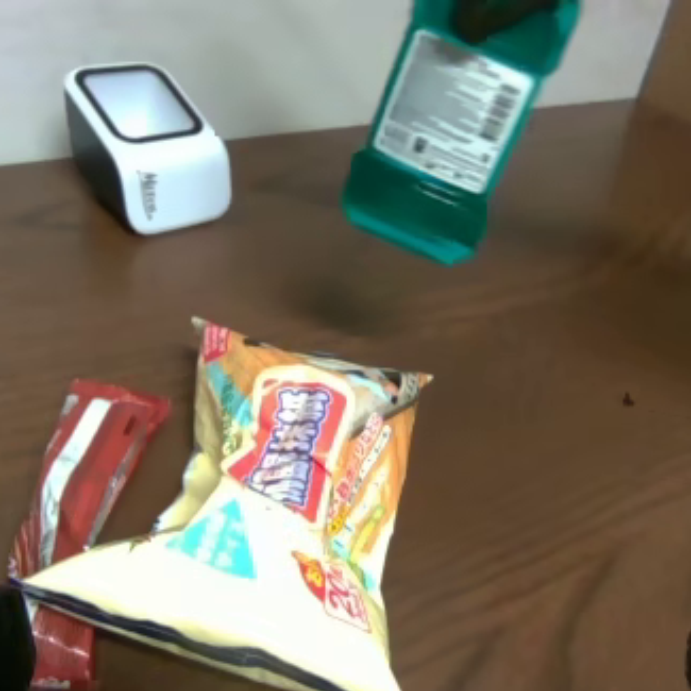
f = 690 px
For a straight-on approach to the bottle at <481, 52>, what lateral and vertical repositioning does the gripper need first in centimeters? Leave out the unit. Count right and up as positive.
=> [5.4, 7.0]
Which way, and how far, should the hand shift sideways to be centered on the packet at <245, 587> in centimeters? Leave out the unit. Use signs: + is right.
=> -3.6
How much more forward travel do the fingers need to be level with the bottle in centimeters? Leave out the unit.
=> 25.6
